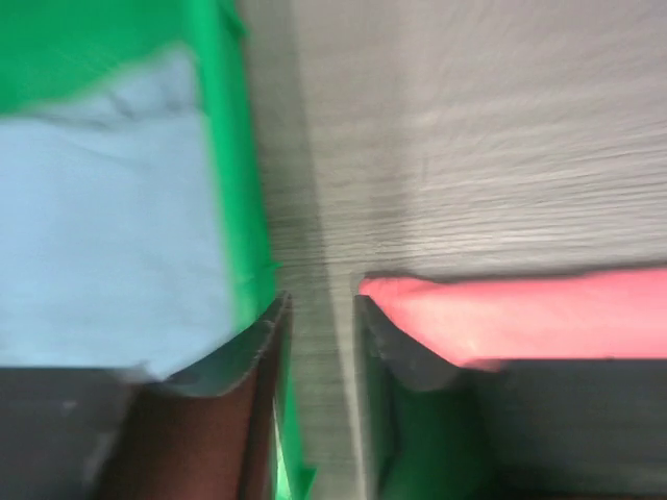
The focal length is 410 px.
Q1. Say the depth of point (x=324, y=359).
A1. Point (x=324, y=359) sits about 0.246 metres away.

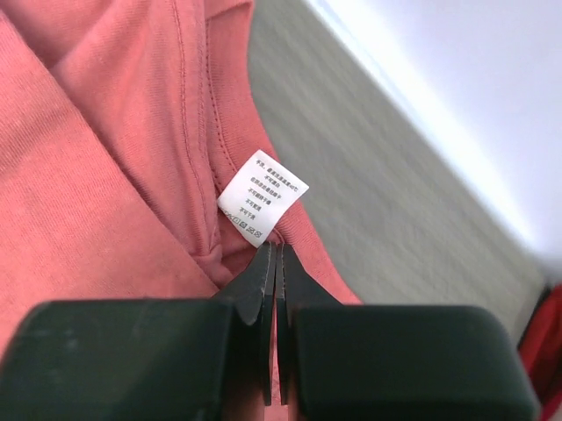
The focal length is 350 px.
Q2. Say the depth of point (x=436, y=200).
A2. Point (x=436, y=200) sits about 0.195 metres away.

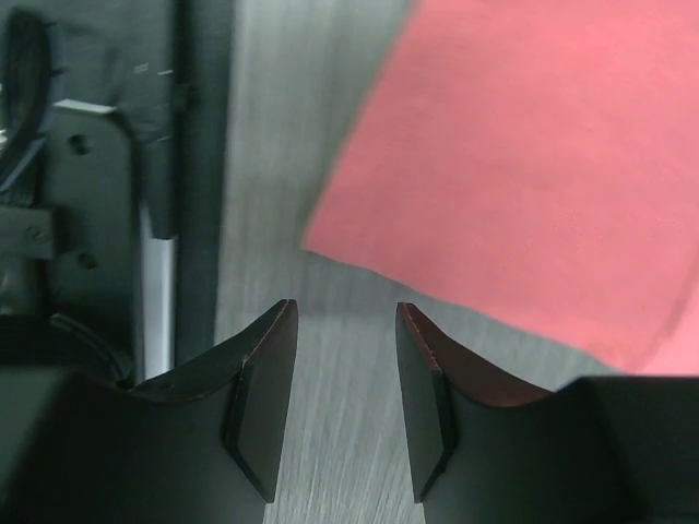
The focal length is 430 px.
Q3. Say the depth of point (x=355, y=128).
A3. Point (x=355, y=128) sits about 0.146 metres away.

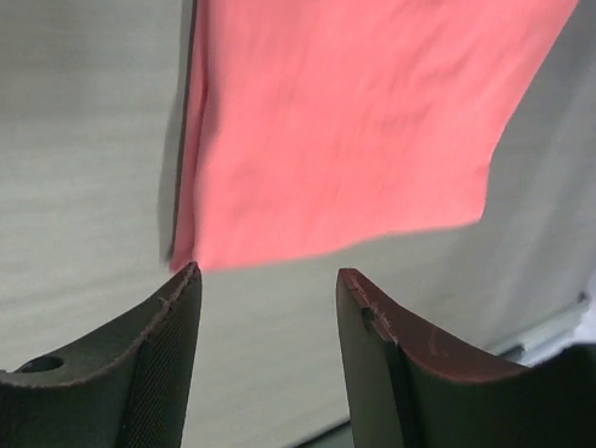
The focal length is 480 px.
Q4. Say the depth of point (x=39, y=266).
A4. Point (x=39, y=266) sits about 0.209 metres away.

